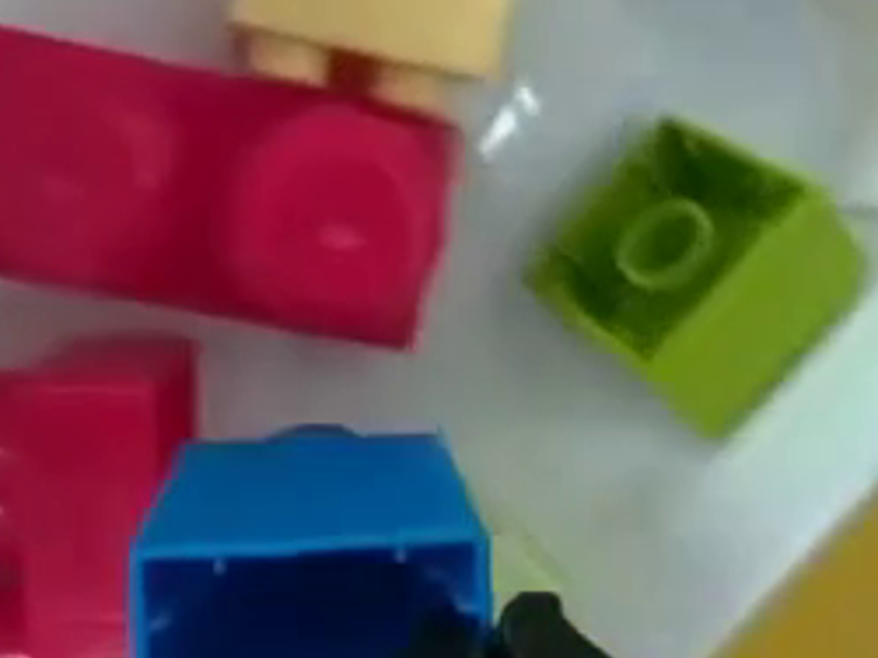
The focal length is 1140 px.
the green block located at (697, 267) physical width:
37 mm.
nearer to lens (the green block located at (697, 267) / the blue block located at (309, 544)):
The blue block.
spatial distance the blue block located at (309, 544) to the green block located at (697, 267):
72 mm.
